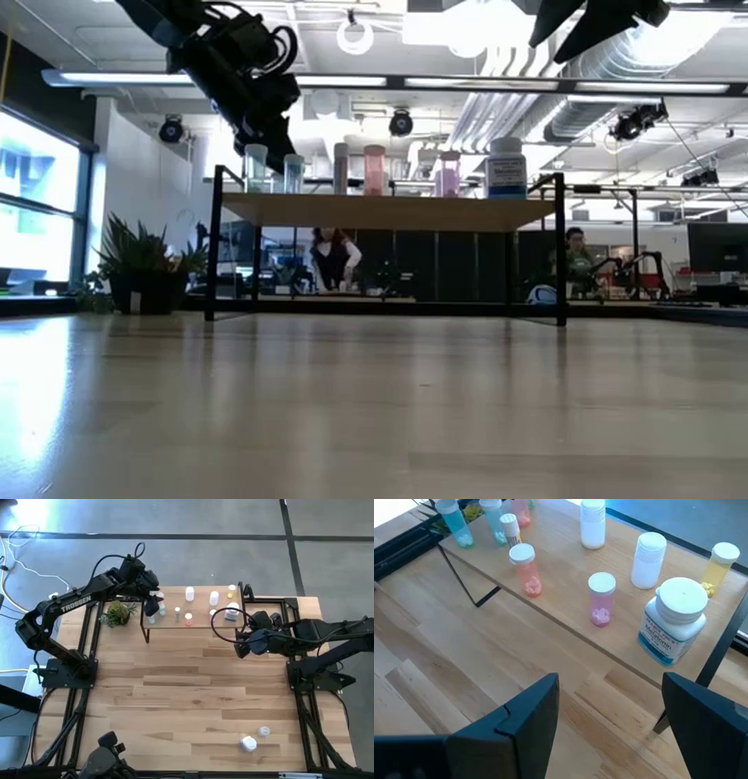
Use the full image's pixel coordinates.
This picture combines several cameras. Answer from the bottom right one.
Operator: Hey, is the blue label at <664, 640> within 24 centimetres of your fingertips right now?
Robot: yes
